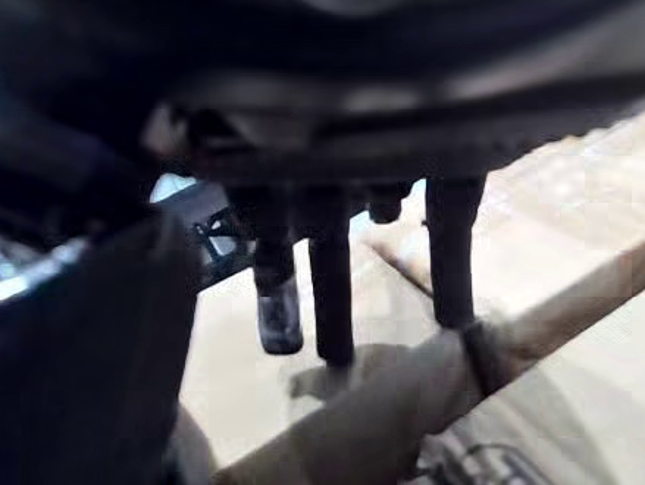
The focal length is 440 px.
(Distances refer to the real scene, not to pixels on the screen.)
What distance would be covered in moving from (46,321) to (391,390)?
115 mm

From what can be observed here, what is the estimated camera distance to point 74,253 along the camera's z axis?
5.9cm

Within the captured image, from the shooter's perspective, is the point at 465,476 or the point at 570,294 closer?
the point at 465,476

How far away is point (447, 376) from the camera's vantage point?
0.151 metres

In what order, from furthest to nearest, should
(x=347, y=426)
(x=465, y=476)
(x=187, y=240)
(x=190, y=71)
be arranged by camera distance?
(x=347, y=426), (x=465, y=476), (x=187, y=240), (x=190, y=71)

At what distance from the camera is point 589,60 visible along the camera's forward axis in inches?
2.53

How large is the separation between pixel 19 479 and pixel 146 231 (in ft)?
0.127

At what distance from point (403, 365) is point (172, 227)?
105mm

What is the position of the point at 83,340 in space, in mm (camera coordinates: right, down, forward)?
(-33, 13, 59)

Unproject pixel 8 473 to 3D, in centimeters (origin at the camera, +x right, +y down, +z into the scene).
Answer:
(-4.3, 3.2, 5.7)

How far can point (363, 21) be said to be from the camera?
53mm

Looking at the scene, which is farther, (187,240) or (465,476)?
(465,476)

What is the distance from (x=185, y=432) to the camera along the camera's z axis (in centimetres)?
13.7

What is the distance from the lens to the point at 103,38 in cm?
4.6

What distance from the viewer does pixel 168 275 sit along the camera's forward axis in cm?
6.9

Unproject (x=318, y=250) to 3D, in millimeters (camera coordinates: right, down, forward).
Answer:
(-1, 3, 131)

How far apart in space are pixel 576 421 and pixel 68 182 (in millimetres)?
136

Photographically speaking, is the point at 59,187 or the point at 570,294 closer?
the point at 59,187

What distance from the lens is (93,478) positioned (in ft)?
0.220

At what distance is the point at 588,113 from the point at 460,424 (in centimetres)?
9.1

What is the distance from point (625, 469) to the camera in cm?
10.9

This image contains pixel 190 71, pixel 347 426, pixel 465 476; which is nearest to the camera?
pixel 190 71
